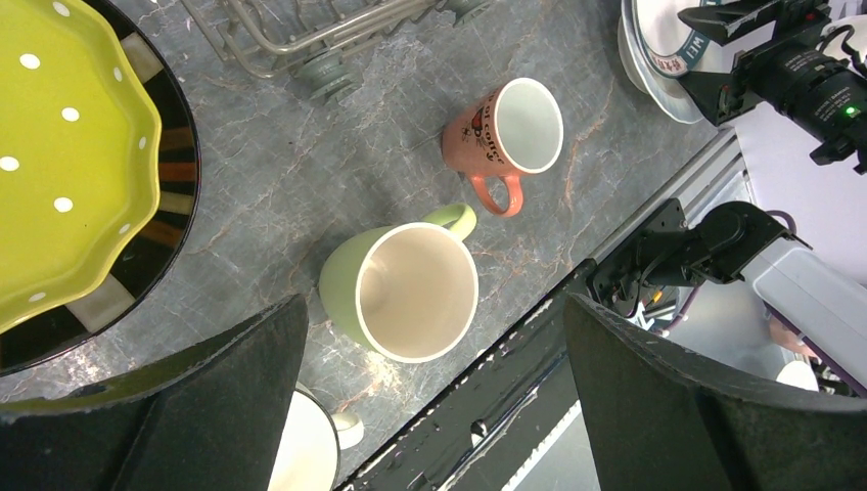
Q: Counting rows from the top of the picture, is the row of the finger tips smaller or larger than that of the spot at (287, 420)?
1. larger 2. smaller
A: 2
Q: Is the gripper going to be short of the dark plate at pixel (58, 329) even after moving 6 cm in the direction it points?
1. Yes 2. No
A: 2
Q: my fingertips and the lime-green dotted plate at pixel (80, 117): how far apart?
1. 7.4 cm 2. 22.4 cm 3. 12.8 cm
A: 2
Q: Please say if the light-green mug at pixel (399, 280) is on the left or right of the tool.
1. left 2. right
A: 1
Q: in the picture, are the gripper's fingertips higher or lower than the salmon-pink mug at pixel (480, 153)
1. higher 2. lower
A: 2
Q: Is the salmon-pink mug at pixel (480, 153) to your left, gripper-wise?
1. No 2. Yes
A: 1
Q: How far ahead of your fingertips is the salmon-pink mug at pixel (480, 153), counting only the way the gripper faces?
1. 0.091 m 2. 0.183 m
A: 2
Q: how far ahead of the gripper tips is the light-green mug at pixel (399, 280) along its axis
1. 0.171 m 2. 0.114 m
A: 2
